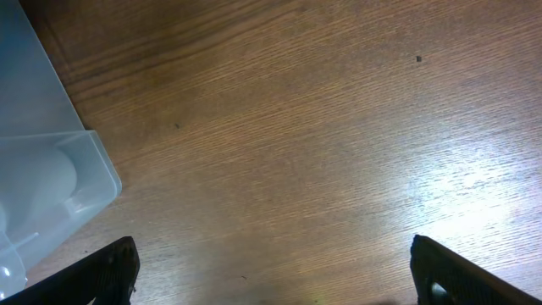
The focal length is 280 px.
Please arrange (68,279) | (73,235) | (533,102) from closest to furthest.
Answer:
(68,279) < (533,102) < (73,235)

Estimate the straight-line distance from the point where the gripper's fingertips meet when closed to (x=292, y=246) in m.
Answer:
0.201

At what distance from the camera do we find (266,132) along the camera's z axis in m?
0.258

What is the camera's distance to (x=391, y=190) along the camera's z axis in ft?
0.850

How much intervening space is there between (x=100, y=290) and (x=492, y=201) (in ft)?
1.013

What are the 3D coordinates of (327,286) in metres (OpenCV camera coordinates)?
(0.062, 0.143, 0.291)

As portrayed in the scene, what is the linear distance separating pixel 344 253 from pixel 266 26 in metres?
0.230

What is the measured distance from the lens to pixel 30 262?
7.00 inches

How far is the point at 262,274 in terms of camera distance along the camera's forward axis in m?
0.296

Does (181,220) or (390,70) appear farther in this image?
(181,220)

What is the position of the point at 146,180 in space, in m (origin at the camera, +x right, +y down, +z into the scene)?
(-0.127, 0.029, 0.283)

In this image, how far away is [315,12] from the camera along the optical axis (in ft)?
0.754

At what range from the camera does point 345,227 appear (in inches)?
10.74

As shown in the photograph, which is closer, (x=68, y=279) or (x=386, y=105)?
(x=68, y=279)

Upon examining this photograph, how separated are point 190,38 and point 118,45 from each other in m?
0.071

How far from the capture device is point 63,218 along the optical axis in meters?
0.232

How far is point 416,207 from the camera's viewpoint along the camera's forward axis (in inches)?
10.26

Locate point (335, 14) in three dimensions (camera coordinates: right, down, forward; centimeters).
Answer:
(5.6, -11.4, 22.9)

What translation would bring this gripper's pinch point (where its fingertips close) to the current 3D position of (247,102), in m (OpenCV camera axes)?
(-0.019, -0.080, 0.159)

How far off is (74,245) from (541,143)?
18.89 inches

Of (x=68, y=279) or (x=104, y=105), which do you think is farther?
(x=104, y=105)

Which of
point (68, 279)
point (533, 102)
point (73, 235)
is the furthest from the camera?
point (73, 235)

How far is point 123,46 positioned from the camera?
253mm

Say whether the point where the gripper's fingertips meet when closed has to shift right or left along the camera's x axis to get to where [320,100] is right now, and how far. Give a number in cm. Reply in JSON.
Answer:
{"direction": "right", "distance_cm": 4.7}

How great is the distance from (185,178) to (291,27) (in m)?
0.175

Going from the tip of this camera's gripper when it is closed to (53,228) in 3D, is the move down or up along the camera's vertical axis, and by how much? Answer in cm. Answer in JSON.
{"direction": "down", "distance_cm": 2.5}

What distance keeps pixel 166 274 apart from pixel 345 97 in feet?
0.885
